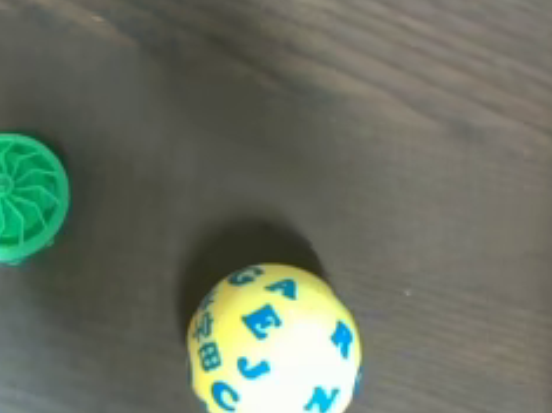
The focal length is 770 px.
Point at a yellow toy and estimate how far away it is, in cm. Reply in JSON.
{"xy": [276, 350], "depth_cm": 26.5}
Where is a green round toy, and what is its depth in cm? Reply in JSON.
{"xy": [5, 186], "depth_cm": 30.9}
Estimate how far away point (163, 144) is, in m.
0.355
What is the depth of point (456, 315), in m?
0.347
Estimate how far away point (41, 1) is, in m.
0.372
